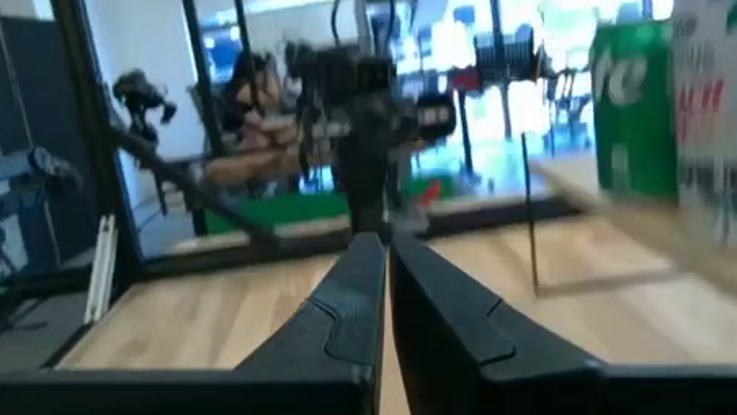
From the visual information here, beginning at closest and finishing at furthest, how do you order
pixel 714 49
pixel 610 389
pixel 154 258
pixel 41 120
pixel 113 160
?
pixel 610 389
pixel 714 49
pixel 113 160
pixel 154 258
pixel 41 120

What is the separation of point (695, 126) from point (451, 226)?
522 millimetres

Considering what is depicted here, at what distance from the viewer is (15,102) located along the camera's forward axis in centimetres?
328.1

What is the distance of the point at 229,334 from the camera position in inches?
23.00

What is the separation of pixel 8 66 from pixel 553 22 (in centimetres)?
409.0

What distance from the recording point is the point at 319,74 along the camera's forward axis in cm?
60.4

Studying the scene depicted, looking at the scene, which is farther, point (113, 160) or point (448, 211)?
point (448, 211)

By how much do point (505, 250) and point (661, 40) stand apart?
411mm

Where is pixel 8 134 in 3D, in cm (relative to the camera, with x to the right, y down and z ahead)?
(-227.2, -45.7, 321.7)

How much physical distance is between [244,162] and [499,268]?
132.6cm

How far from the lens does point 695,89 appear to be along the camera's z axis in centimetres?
25.6

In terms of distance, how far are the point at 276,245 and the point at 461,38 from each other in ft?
13.48

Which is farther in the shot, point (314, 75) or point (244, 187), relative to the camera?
point (244, 187)

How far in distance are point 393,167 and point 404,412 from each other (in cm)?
39.5

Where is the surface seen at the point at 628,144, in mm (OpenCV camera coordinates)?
(165, -40, 343)

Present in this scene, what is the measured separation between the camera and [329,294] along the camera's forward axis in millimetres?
78

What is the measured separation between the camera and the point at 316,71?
606mm

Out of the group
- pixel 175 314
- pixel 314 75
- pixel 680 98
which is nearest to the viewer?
pixel 680 98

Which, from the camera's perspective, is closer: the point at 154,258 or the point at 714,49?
the point at 714,49

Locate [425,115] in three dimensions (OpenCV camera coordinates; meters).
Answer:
(0.066, -0.109, 0.622)

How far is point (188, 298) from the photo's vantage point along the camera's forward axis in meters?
0.70

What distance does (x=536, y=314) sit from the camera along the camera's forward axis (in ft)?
1.75

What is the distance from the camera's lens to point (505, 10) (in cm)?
442.4
